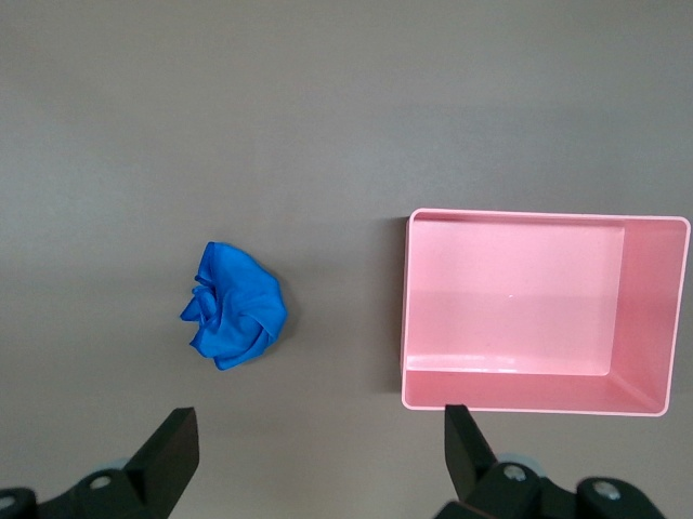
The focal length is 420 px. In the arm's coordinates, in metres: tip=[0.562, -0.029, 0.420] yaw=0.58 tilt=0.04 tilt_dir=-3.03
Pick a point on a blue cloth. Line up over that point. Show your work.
Blue cloth: pixel (236, 305)
Where the gripper would land: (348, 272)
Gap right in the picture ≈ -0.152 m
Gap up in the picture ≈ -0.039 m
Picture right, in the arm's axes = (cos(yaw), sin(yaw)) = (cos(0.58), sin(0.58)) = (0.836, 0.548)
Picture up, in the arm's axes = (-sin(yaw), cos(yaw)) = (-0.548, 0.836)
Move = gap right × picture right + gap up × picture up = -0.152 × (0.836, 0.548) + (-0.039) × (-0.548, 0.836) = (-0.106, -0.116) m
Target = tip + move = (0.562, -0.029) + (-0.106, -0.116) = (0.456, -0.145) m
Length of the move = √((-0.106)² + (-0.116)²) = 0.157 m
Lined up before moving (within 0.02 m)? 0.157 ≥ 0.02, so no
